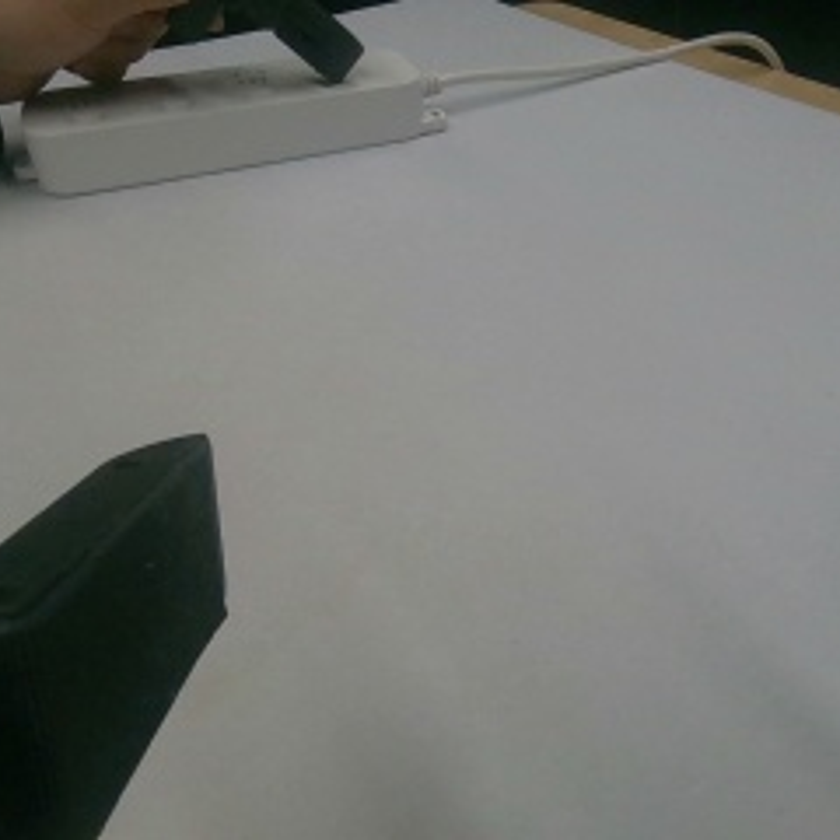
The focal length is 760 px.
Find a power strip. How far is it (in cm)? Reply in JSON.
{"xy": [197, 124], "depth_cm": 37.5}
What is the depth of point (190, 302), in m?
0.30
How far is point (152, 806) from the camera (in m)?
0.16
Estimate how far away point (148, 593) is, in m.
0.07
